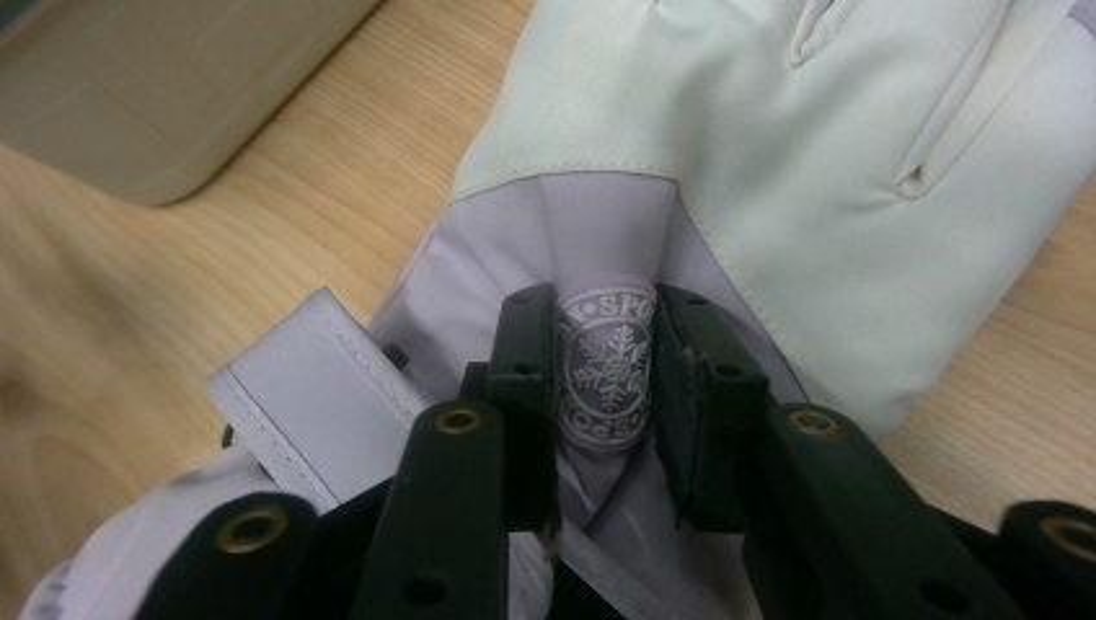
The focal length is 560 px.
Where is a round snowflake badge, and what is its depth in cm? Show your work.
Pixel: (606, 313)
Opposite edges: (607, 290), (607, 448)
Size in the image = 448 - 290 = 158 px
True size ≈ 2.7 cm
Distance = focal length * true size / size in the image = 560 * 2.7 / 158 = 9.6 cm
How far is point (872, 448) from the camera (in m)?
0.06
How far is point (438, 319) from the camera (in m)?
0.12
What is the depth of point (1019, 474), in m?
0.13
